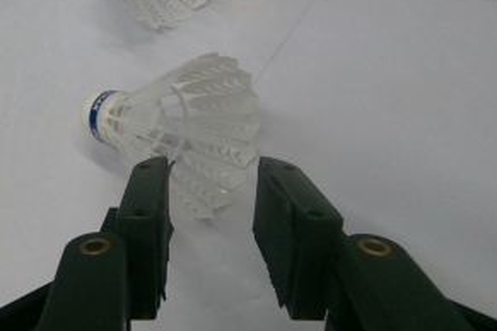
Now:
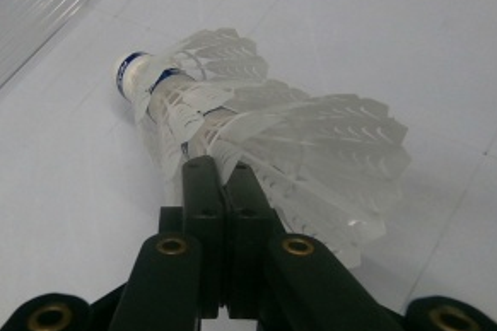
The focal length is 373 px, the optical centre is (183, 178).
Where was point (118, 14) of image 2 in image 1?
out of view
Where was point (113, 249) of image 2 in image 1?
[80, 55]
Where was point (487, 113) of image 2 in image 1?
out of view
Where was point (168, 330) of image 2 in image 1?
on the gripper
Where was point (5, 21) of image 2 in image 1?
out of view
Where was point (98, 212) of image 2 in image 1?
[68, 36]
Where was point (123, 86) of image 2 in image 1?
out of view
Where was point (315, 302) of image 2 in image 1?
on the gripper
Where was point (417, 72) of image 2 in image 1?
out of view
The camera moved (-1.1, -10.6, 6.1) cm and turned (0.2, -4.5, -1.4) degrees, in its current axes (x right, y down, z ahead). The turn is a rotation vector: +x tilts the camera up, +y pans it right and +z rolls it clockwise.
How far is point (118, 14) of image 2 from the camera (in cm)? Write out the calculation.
Same point in image 1: out of view, so can't triangulate
Estimated depth ~ 24.0 cm
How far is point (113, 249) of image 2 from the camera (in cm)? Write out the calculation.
Same point in image 1: (80, 55)
Lens distortion: small
With the camera's turn undone = (80, 55) rotated by (-0.2, 4.5, 1.4) degrees = (114, 57)
Parallax in y = 57 - 249 = -192 px
Pixels from centre = 57 - 178 = -121 px
Depth = (focal length * move down - pixels from centre * move ahead) / parallax = (373 * (-10.6) - (-121) * 6.1) / (-192) = (-3953.8 - (-738.1)) / (-192) = -3215.7 / (-192) = 16.7 cm
